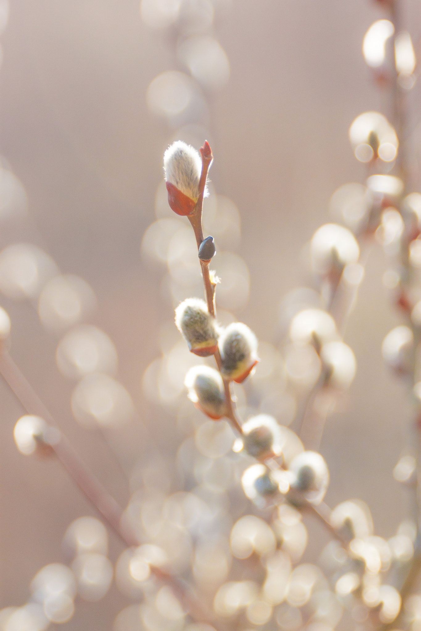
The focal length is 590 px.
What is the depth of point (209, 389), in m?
0.150
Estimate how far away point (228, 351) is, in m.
0.145
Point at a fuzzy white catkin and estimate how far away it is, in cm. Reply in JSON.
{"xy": [197, 325], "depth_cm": 13.9}
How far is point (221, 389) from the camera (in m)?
0.153
